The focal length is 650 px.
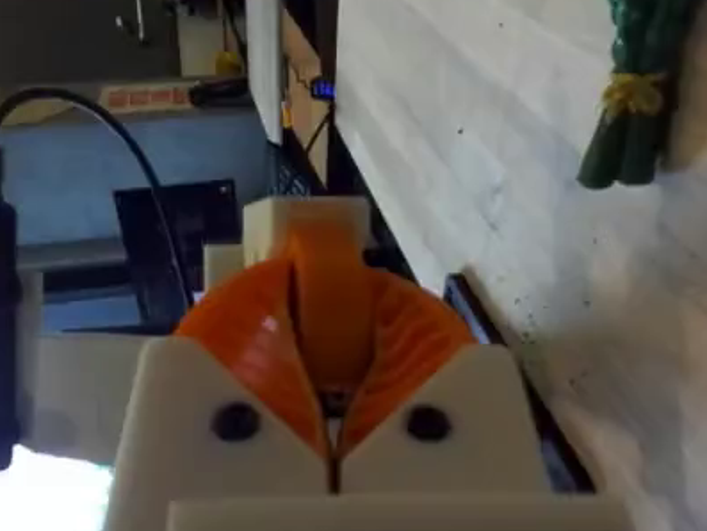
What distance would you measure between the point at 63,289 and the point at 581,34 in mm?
3354

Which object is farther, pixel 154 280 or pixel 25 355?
pixel 154 280

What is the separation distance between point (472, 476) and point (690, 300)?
0.184 metres

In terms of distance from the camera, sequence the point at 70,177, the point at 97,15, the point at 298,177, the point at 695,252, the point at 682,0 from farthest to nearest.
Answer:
the point at 97,15 > the point at 70,177 > the point at 298,177 > the point at 695,252 > the point at 682,0

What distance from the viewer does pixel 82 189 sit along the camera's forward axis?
122.94 inches

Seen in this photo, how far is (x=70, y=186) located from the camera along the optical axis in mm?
3105

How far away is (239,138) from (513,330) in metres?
3.062

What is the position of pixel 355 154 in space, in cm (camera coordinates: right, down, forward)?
(0.1, -13.8, 80.4)

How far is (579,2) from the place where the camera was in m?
0.323

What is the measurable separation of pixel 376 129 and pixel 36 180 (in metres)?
2.830

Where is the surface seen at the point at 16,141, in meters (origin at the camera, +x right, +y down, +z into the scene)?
(-1.584, -0.583, 2.972)

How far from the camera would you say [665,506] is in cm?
30.1

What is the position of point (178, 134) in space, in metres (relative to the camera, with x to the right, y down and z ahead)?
(-0.889, -0.667, 3.259)

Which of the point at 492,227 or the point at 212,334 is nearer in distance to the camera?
the point at 212,334

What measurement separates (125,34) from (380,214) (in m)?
3.373

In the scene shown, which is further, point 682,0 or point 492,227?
point 492,227

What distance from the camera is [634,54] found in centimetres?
26.0

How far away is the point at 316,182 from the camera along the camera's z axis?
2.887ft

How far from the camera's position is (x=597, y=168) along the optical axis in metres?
0.280

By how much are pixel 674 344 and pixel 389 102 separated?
0.424 metres

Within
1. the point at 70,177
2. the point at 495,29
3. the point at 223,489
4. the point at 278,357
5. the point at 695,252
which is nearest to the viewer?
the point at 223,489

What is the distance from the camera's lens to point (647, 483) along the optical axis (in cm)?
31.2

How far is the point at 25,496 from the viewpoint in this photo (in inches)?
124.71
